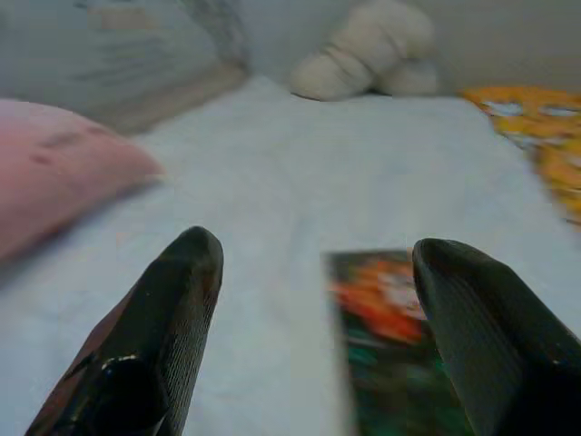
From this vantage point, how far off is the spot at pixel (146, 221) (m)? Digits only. 0.452
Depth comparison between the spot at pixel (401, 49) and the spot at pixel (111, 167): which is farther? spot at pixel (401, 49)
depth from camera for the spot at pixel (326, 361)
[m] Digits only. 0.295
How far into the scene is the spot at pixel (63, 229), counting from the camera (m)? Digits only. 0.423
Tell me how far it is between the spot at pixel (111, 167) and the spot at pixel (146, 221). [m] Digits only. 0.075
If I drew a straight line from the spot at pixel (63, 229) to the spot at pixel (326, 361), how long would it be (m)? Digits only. 0.332
